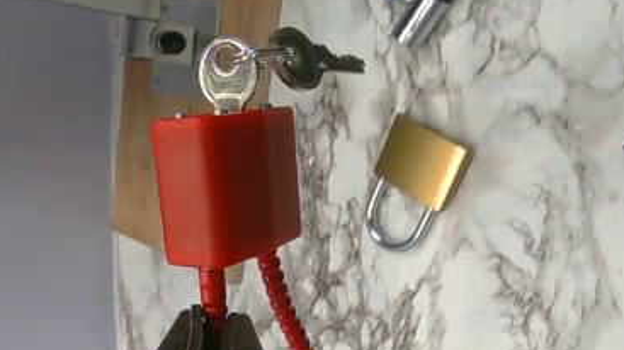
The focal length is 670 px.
Question: How far does the red padlock at (225, 165) lie from the point of view of this shot? (in cm) Roughly is fine. Digits only.
Answer: 13

Question: Tell which is farther away: the small silver key at (228, 77) or the brass padlock at (420, 162).
Answer: brass padlock

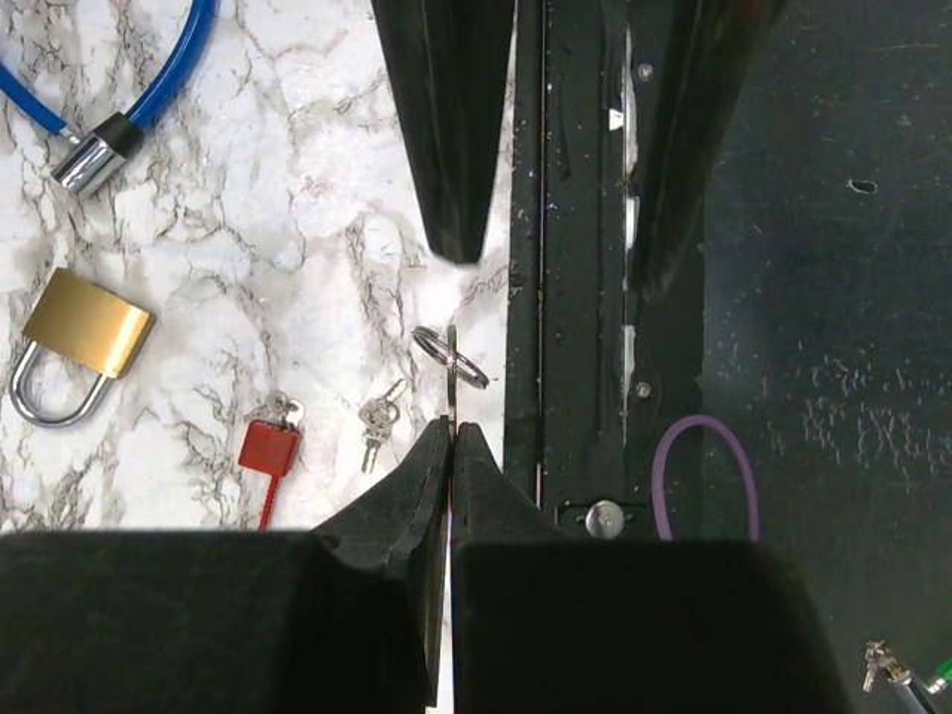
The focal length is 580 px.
Question: How far does the brass padlock lie from the point of view of this shot? (in cm) Roughly is fine. Digits only.
Answer: 38

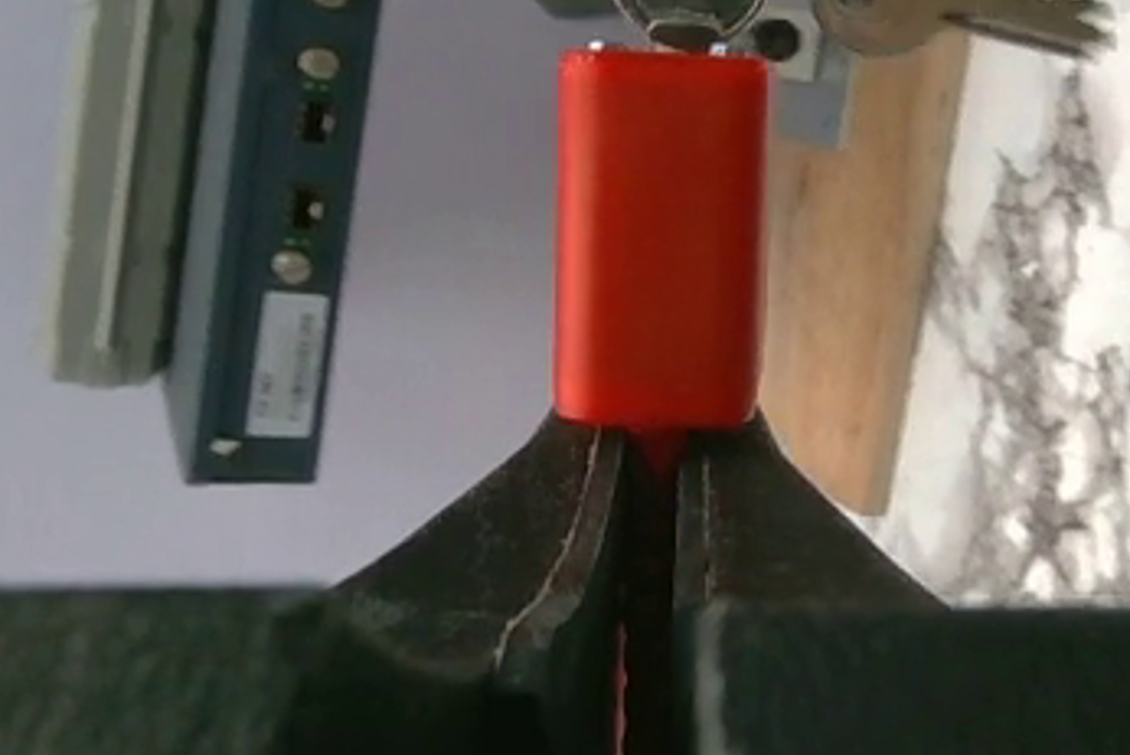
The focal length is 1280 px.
Question: How far does the small red block-shaped padlock lie from the point of view of this shot? (in cm) Roughly is fine. Digits only.
Answer: 10

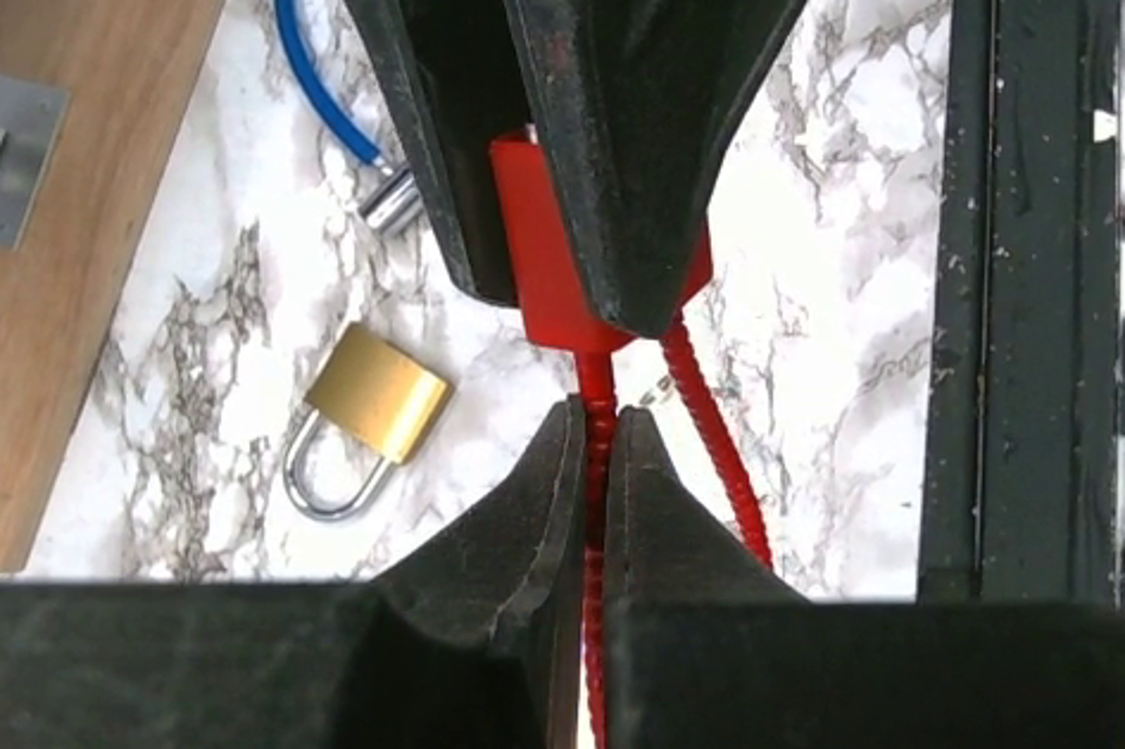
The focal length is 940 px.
Question: How far does the brass padlock lie from the point of view of this shot? (in cm) Roughly is fine. Digits only.
Answer: 49

